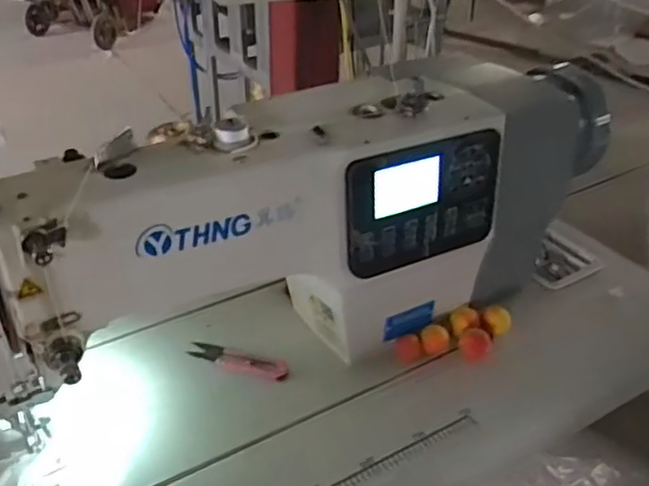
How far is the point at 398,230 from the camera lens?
0.528 meters

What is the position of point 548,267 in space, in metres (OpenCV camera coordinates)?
(0.244, 0.027, 0.721)

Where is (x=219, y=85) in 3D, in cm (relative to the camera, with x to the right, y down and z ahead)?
(-33.3, -50.0, 208.7)

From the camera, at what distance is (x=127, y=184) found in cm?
44.1

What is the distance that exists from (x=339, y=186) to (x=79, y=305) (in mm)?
202

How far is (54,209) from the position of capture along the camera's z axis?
40.9cm

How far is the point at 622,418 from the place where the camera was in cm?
116.3

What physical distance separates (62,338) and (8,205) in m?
0.096

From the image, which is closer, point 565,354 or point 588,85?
point 588,85

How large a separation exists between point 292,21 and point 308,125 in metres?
0.691

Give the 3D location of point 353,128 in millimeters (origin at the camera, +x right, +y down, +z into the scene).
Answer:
(22, -88, 508)

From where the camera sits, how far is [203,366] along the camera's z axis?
1.975 ft

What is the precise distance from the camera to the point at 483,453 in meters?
1.092

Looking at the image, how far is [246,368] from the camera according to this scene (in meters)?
0.598

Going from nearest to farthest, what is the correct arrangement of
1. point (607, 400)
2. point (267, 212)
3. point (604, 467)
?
point (267, 212)
point (607, 400)
point (604, 467)

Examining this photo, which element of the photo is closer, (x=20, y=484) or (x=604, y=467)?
(x=20, y=484)

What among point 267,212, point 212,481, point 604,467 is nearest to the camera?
point 267,212

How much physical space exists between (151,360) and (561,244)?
0.473 meters

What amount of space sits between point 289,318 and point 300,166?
0.219 m

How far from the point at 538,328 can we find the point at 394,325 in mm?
399

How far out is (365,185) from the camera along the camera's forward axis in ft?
1.639

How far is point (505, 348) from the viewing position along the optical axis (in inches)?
39.68
